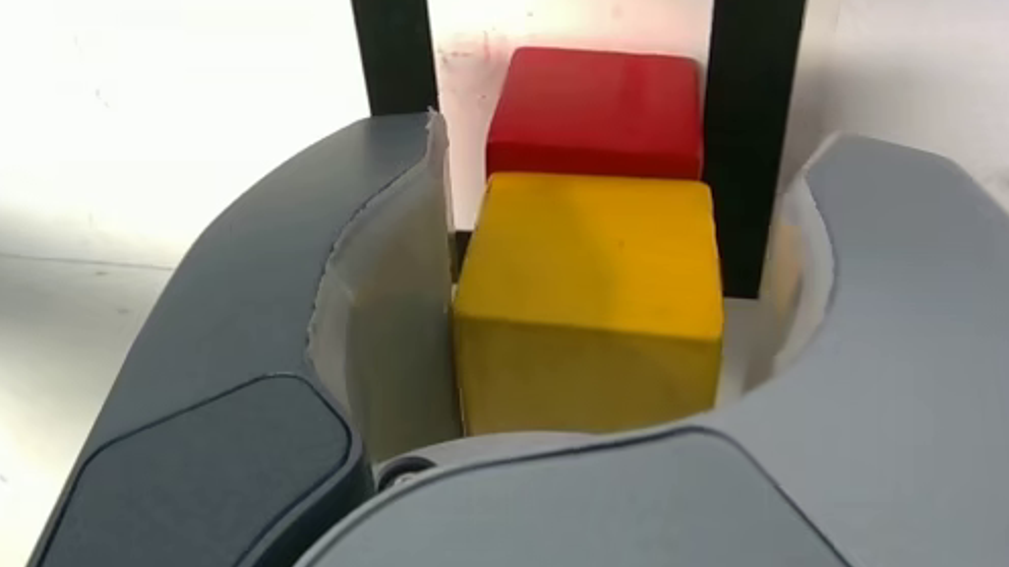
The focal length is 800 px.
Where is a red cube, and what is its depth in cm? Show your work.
Location: (597, 112)
Edges: (495, 111), (701, 115)
Span in the image = sqrt((701 - 495)^2 + (115 - 111)^2) = 206 px
True span: about 4.0 cm
Depth = focal length * true span / span in the image = 800 * 4.0 / 206 = 15.5 cm
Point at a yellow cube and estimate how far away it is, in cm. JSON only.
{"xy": [592, 299], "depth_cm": 12.0}
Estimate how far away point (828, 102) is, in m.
0.172
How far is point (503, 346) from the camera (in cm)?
12.3
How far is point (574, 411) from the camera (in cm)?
12.5
